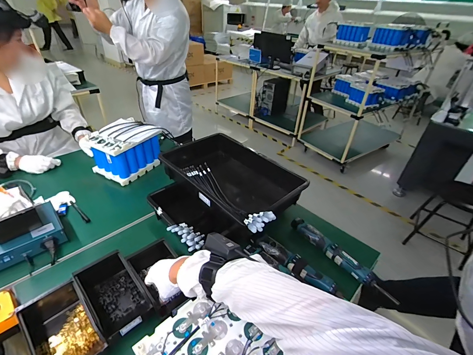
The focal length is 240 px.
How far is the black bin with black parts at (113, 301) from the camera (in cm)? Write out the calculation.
Endpoints: (95, 261), (129, 324)
True span ≈ 16.1 cm
Span in the image = sqrt((129 - 95)^2 + (324 - 261)^2) = 72 px
Depth = focal length * true span / span in the image = 240 * 16.1 / 72 = 53.7 cm
